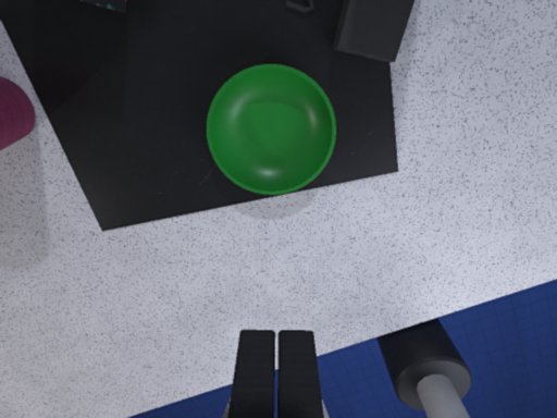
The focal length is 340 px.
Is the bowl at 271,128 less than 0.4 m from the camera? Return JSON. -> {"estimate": true}
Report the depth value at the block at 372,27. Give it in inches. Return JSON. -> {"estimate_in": 9.5}
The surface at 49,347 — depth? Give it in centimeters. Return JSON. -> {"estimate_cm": 40.5}
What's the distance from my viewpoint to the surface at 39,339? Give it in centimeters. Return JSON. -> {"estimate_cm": 40.0}
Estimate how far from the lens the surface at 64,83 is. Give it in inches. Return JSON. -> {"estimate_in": 11.2}
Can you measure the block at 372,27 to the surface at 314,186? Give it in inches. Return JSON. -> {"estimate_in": 5.4}
